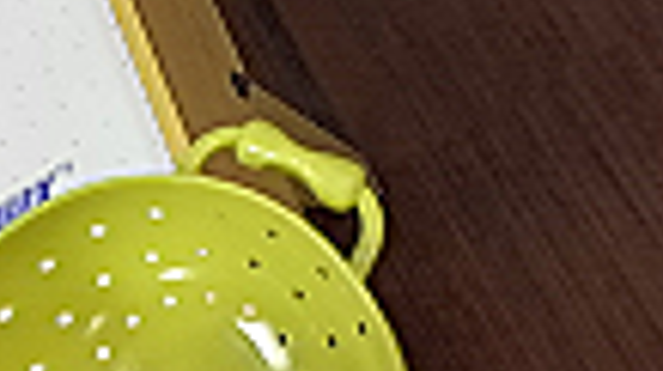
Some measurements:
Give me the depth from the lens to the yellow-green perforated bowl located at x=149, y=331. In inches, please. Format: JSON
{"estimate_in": 8.2}

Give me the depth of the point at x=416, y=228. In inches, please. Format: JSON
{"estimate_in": 40.2}

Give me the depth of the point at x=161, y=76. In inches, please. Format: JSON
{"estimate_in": 11.3}

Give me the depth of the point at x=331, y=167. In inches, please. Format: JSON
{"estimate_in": 8.0}

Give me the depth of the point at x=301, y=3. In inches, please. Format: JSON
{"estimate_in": 42.8}

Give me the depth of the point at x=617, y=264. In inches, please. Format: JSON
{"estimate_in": 36.3}

